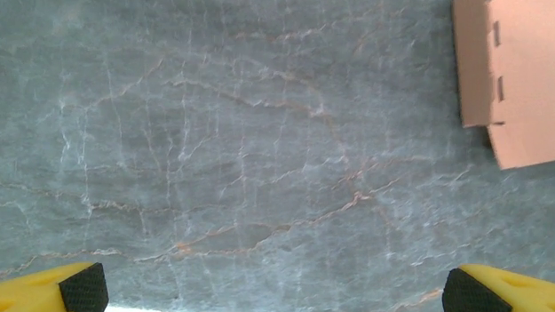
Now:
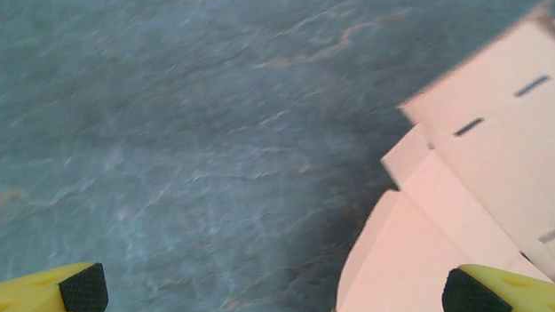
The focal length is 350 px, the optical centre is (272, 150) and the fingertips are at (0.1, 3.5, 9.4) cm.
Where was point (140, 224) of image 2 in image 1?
[88, 121]
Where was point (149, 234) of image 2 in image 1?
[98, 137]
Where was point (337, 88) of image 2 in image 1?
[387, 23]
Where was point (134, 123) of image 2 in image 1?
out of view
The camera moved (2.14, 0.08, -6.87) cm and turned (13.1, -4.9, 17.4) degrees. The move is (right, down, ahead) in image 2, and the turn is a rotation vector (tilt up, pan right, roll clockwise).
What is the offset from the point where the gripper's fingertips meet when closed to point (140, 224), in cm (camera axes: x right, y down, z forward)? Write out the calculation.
In image 1: (88, 121)
Lens distortion: small
Corrected for the turn = (88, 121) rotated by (-13.1, 4.9, -17.4) degrees = (132, 251)
Shift in y = 251 - 224 = 27 px
Pixels from centre = 251 - 150 = 101 px
Depth = (focal length × move down - pixels from centre × move ahead) / shift = (350 × 0.08 - 101 × (-6.87)) / 27 = (28 - (-693.87)) / 27 = 721.87 / 27 = 26.7 cm
Right of the camera = (x - centre x) × depth / focal length = (140 - 272) × 26.7 / 350 = -10.1 cm
Down from the camera = (y - centre y) × depth / focal length = (224 - 150) × 26.7 / 350 = 5.6 cm
Offset = (right, down, depth) - fingertips = (-10.1, 5.6, 26.7) - (0.1, 3.5, 9.4) = (-10.2, 2.1, 17.3) cm
Would the fingertips close on that exact spot? no
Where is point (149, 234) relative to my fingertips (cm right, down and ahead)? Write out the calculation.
In image 1: (98, 137)
Lens distortion: small
Corrected for the turn = (98, 137) rotated by (-13.1, 4.9, -17.4) degrees = (144, 264)
Shift in y = 264 - 234 = 30 px
Pixels from centre = 264 - 150 = 114 px
Depth = (focal length × move down - pixels from centre × move ahead) / shift = (350 × 0.08 - 114 × (-6.87)) / 30 = (28 - (-783.18)) / 30 = 811.18 / 30 = 27.0 cm
Right of the camera = (x - centre x) × depth / focal length = (149 - 272) × 27.0 / 350 = -9.5 cm
Down from the camera = (y - centre y) × depth / focal length = (234 - 150) × 27.0 / 350 = 6.5 cm
Offset = (right, down, depth) - fingertips = (-9.5, 6.5, 27.0) - (0.1, 3.5, 9.4) = (-9.6, 3.0, 17.6) cm
Would the fingertips close on that exact spot? no
